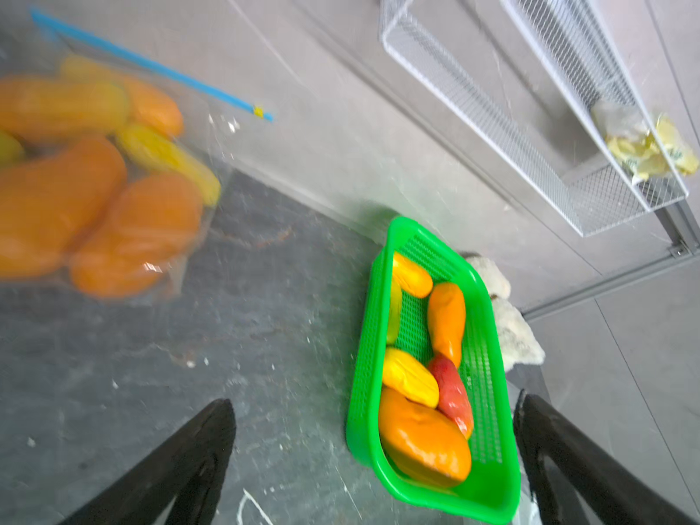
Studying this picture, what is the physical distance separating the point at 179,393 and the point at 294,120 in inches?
13.83

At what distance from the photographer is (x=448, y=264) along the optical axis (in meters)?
0.560

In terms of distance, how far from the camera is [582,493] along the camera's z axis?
0.066 meters

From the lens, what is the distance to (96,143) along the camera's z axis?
0.963 ft

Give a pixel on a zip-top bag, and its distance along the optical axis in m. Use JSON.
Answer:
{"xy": [92, 195], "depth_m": 0.262}

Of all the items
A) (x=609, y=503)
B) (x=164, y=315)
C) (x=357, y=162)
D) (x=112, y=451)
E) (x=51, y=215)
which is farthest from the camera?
(x=357, y=162)

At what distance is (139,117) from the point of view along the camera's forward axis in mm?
341

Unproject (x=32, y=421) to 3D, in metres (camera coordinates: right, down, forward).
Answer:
(-0.236, 0.111, 0.248)

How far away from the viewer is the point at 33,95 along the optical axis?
0.933 ft

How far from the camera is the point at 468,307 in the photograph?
1.876ft

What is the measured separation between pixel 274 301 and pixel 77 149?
0.235 meters

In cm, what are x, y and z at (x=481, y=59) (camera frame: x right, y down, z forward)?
(17.1, -24.7, 35.8)

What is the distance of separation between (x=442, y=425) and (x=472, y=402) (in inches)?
4.37

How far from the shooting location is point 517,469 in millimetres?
388

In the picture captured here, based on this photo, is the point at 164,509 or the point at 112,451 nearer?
the point at 164,509

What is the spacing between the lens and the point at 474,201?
550 millimetres

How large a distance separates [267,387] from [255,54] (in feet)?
1.241
